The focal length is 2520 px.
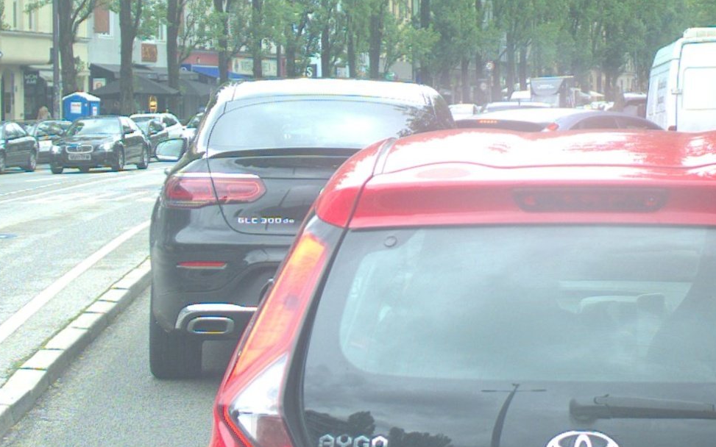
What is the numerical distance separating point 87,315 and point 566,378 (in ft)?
38.3

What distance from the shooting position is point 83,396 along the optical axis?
12.8 metres

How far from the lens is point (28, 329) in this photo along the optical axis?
15.3 m

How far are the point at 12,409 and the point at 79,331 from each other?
375 cm

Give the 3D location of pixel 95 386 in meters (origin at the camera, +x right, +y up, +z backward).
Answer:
(-1.34, -0.82, -12.89)

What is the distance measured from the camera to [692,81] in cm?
3638

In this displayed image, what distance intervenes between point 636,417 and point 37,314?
1151 centimetres

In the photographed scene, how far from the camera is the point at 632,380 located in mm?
5384

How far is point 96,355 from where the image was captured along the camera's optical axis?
14419 mm

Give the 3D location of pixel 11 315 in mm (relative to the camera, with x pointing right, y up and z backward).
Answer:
(-2226, -589, -16254)

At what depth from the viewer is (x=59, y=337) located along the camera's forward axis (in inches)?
583

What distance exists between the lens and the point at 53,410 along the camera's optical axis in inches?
482

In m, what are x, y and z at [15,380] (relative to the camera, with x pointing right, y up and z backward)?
(-1.72, -0.78, -12.71)

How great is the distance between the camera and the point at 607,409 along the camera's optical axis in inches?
220

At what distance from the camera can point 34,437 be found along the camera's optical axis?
11189 millimetres

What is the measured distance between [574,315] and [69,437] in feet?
20.0
